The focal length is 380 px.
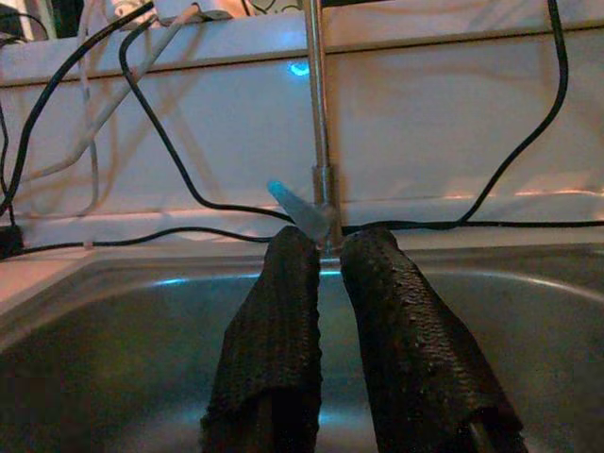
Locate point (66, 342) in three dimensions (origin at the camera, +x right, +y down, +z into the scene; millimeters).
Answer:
(-199, 101, 317)

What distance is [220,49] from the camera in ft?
1.22

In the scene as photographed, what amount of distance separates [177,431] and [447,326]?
394mm

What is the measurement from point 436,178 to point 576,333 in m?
0.19

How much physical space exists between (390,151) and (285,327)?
0.37 metres

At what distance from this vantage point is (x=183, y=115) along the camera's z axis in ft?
1.37

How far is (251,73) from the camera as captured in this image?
1.289 ft

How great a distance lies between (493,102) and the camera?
377 millimetres

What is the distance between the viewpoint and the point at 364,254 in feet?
0.28

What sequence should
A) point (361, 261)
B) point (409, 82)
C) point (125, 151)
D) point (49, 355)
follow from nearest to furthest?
point (361, 261) < point (49, 355) < point (409, 82) < point (125, 151)

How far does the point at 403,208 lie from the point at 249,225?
0.17 metres

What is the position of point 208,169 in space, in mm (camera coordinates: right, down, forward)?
(-109, -63, 440)

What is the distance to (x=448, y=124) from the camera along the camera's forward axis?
39.2 cm

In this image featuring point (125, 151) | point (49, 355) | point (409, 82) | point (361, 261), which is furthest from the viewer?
point (125, 151)

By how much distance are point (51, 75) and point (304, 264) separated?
44.3cm

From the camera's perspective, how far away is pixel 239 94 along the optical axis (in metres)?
0.40

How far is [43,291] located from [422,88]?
415mm

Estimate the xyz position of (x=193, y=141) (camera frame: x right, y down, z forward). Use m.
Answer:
(-0.123, -0.094, 0.429)

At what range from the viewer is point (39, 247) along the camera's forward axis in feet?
1.49

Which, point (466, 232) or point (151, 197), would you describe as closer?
point (466, 232)

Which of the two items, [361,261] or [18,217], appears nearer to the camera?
[361,261]

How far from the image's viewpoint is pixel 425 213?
40.8cm

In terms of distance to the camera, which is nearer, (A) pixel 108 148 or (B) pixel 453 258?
(B) pixel 453 258
